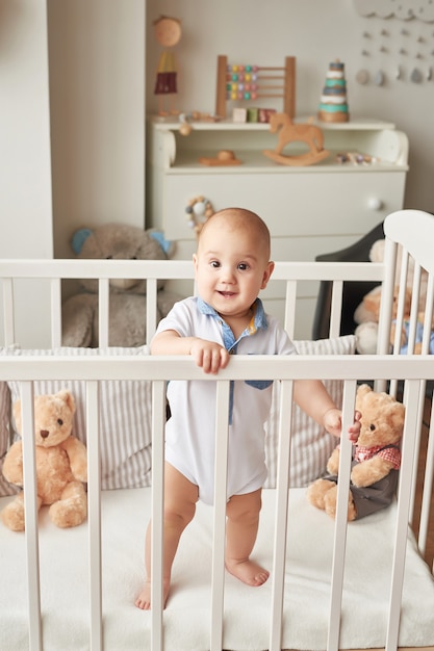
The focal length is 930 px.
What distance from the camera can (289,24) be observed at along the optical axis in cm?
334

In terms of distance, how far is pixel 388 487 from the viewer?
180 cm

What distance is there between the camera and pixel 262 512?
180cm

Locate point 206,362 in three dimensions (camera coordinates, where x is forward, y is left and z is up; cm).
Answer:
(128, 1, -5)

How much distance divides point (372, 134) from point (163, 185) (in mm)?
835

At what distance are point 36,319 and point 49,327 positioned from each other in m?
0.05

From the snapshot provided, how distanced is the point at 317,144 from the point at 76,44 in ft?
2.76

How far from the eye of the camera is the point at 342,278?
6.31ft

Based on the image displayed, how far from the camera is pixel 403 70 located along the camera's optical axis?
3.47 meters

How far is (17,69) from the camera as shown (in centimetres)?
271

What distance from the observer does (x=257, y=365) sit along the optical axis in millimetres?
1303

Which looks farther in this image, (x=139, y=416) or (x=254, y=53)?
(x=254, y=53)

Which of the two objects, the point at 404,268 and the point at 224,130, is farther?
the point at 224,130

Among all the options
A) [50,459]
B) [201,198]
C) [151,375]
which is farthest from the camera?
[201,198]

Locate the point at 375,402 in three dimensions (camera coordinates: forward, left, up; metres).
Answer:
(1.79, -0.30, -0.15)

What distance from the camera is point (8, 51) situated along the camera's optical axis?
270cm

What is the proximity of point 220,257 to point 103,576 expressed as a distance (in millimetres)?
577

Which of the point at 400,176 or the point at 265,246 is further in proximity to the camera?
the point at 400,176

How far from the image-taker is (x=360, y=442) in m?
1.81

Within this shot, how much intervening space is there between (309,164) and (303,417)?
138cm

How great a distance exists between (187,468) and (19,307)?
147cm

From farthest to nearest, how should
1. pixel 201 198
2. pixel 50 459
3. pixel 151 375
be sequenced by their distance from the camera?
pixel 201 198 > pixel 50 459 > pixel 151 375

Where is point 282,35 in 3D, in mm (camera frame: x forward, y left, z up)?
(3344, -235, 1037)
